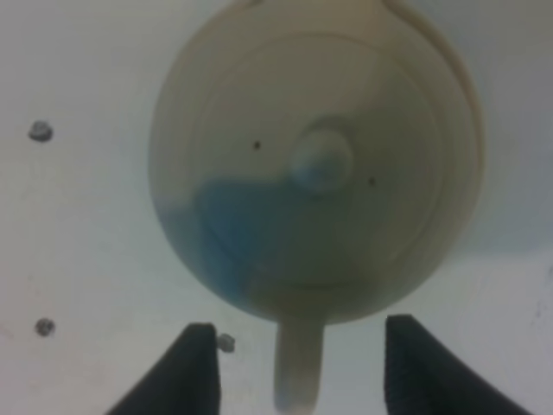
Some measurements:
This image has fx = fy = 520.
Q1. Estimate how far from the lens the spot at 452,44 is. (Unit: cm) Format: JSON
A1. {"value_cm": 17.5}

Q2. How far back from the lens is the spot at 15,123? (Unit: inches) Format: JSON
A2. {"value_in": 7.2}

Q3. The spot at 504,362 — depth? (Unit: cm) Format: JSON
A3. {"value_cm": 18.7}

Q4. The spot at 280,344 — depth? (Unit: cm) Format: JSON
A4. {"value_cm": 18.8}

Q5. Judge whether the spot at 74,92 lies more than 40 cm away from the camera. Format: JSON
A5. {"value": false}

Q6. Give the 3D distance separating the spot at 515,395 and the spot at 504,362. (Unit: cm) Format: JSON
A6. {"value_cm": 1.3}

